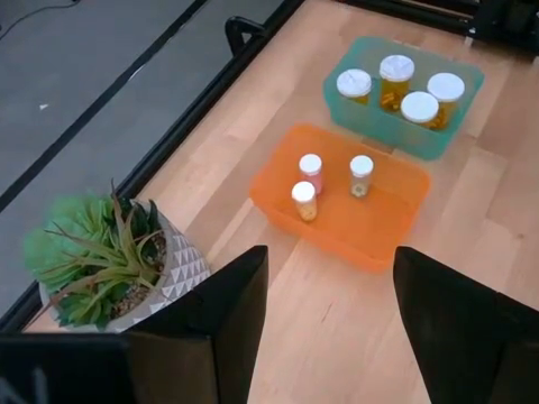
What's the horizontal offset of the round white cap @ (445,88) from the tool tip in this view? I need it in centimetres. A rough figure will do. Right by 18 centimetres
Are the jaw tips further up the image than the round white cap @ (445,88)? No
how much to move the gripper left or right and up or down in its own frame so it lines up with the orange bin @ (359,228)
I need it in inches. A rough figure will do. Right by 3 inches, then down by 5 inches
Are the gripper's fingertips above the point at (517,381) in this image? Yes
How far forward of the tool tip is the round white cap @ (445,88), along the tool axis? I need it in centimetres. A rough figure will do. 39 centimetres
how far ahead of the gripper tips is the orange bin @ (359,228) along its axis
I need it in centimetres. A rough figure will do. 33 centimetres
